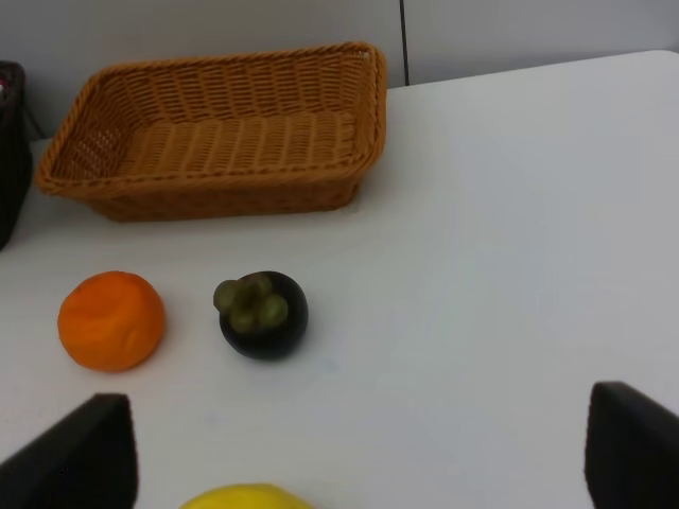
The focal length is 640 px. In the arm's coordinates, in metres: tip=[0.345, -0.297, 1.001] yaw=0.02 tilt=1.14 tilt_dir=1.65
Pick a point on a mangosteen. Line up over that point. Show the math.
Mangosteen: pixel (263, 313)
Going straight down, the gripper lands: below the image
Error right in the image ~ -0.071 m
Error up in the image ~ 0.197 m
Image right, in the arm's axes = (cos(yaw), sin(yaw)) = (cos(0.02), sin(0.02)) = (1.000, 0.020)
Image up, in the arm's axes = (-sin(yaw), cos(yaw)) = (-0.020, 1.000)
Move = error right * image right + error up * image up = -0.071 * (1.000, 0.020) + 0.197 * (-0.020, 1.000) = (-0.075, 0.196) m
Target = tip + move = (0.345, -0.297) + (-0.075, 0.196) = (0.270, -0.101) m
Distance to move = sqrt((-0.075)**2 + 0.196**2) = 0.210 m
Lined up before moving (within 0.02 m)? 0.210 >= 0.02, so no
